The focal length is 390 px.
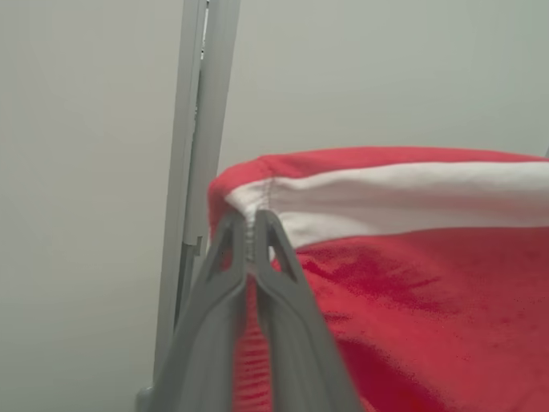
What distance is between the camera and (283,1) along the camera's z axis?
50.3 centimetres

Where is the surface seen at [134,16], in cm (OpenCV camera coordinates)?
(-15.3, -20.8, 41.4)

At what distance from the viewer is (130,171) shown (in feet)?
1.590

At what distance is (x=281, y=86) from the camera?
55.6 cm

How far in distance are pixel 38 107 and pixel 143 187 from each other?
0.155 metres

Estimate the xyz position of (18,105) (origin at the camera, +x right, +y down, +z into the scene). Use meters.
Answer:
(-0.259, -0.102, 0.380)

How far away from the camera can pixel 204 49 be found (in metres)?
0.482

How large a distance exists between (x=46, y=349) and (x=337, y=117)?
0.522m

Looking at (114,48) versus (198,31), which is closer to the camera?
(114,48)

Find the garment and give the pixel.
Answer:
(506, 304)

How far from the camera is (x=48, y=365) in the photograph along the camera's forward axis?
20.32 inches

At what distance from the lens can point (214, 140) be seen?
543 millimetres

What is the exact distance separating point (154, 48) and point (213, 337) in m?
0.445

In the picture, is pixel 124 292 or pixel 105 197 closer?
pixel 105 197

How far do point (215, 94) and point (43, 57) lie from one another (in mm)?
208

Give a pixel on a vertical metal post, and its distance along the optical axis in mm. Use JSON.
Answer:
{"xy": [205, 86], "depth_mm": 505}

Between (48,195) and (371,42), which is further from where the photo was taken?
(371,42)

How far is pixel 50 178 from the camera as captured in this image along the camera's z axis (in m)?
0.428

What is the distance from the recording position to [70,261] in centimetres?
47.9
